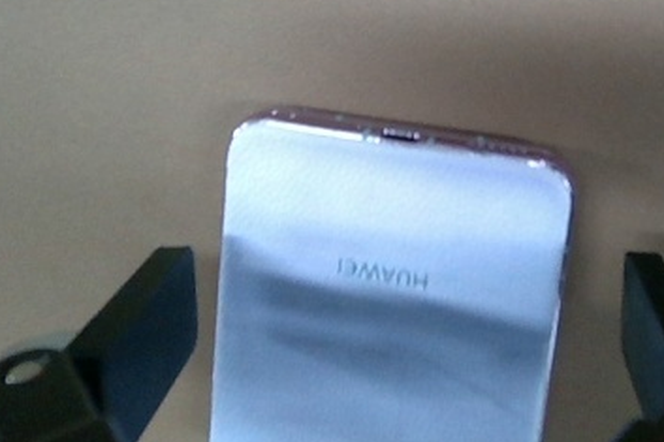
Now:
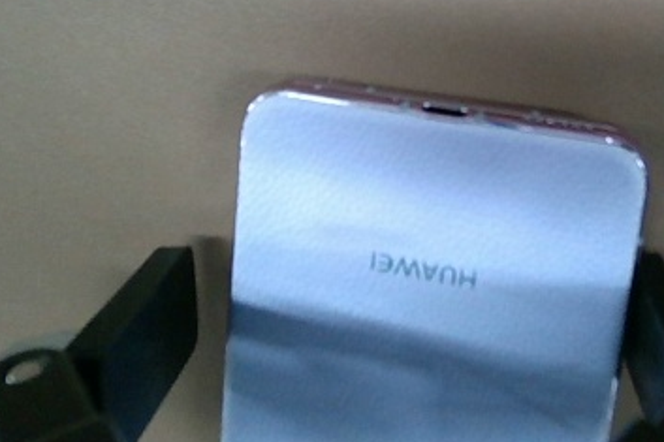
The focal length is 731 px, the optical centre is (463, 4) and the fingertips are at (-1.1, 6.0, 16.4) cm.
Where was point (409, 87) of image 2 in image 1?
[373, 113]
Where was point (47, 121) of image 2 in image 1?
[49, 135]
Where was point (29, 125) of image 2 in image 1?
[32, 139]
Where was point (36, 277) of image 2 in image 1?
[41, 279]
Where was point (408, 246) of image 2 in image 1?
[369, 253]
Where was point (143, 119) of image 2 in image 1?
[138, 133]
